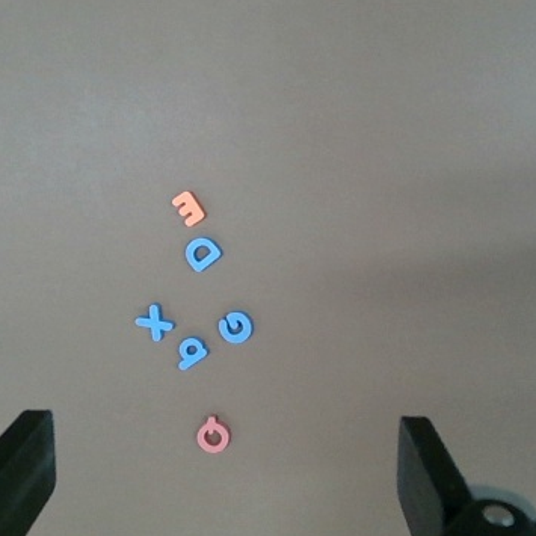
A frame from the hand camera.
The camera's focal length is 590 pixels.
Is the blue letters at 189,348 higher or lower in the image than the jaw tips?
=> higher
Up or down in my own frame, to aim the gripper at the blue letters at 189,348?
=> down
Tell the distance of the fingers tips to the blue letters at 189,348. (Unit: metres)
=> ~0.445 m
